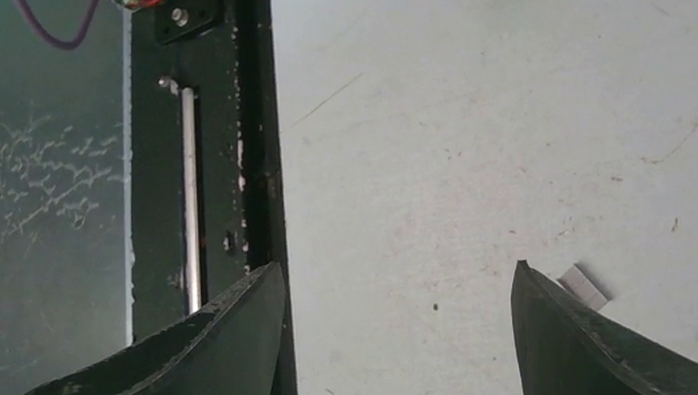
Depth of point <15, 149> from the viewer? Answer in millimetres. Use a full sentence.
In this image, the depth of point <15, 149> is roughly 602 millimeters.
Depth of point <451, 372> from the viewer? Answer in millimetres. Use a full sentence.
In this image, the depth of point <451, 372> is roughly 327 millimeters.
Depth of point <585, 59> from the viewer? Answer in millimetres. Use a full sentence.
In this image, the depth of point <585, 59> is roughly 314 millimeters.
Depth of point <193, 257> from the viewer? Answer in millimetres. Use a full sentence.
In this image, the depth of point <193, 257> is roughly 447 millimeters.
